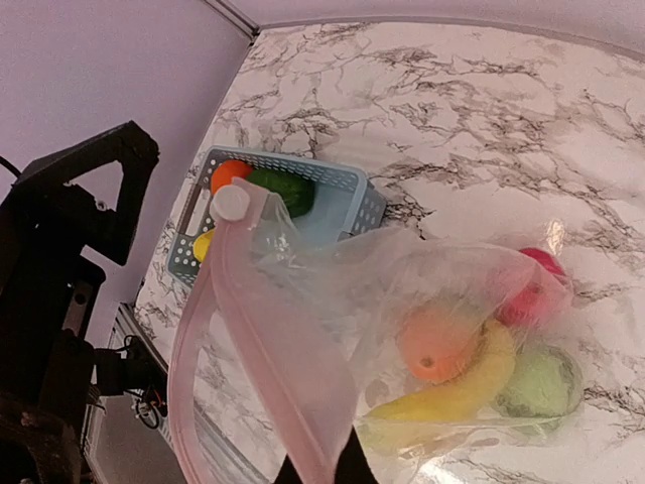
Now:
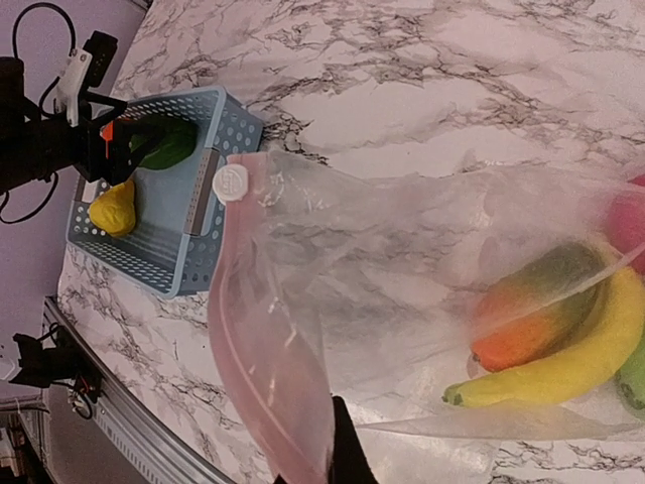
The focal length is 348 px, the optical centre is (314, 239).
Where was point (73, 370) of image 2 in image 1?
[146, 382]
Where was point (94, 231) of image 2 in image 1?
[193, 263]
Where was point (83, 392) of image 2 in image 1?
[153, 405]
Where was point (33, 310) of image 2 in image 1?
[105, 313]
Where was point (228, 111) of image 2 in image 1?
[365, 196]
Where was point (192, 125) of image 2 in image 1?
[311, 185]
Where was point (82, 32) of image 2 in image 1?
[186, 53]
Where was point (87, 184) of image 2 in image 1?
[192, 216]
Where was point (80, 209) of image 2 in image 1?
[182, 241]
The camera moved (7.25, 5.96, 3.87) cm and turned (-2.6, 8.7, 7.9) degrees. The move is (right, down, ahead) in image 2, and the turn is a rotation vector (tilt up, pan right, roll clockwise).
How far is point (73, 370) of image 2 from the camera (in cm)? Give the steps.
Match in image 1: (146, 382)
Lens distortion: too large to triangulate
Depth ≈ 50.2 cm
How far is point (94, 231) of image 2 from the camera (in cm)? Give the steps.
Match in image 1: (193, 263)
Lens distortion: too large to triangulate
Depth ≈ 46.7 cm
